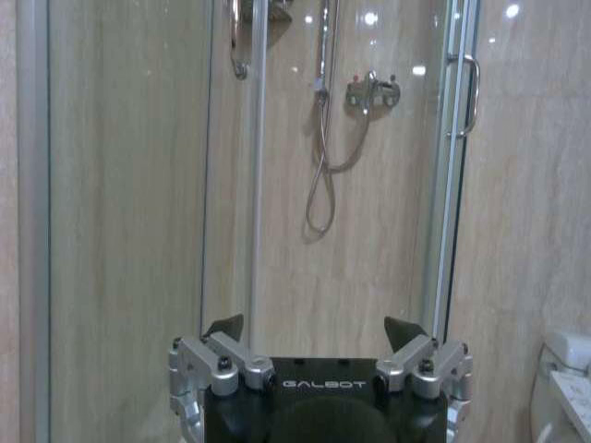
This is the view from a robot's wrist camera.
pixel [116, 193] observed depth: 74.5 centimetres
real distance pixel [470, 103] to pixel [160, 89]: 83.4 centimetres
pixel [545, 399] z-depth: 95.0 centimetres
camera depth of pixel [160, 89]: 83.9 centimetres
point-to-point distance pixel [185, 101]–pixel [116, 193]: 29.7 centimetres
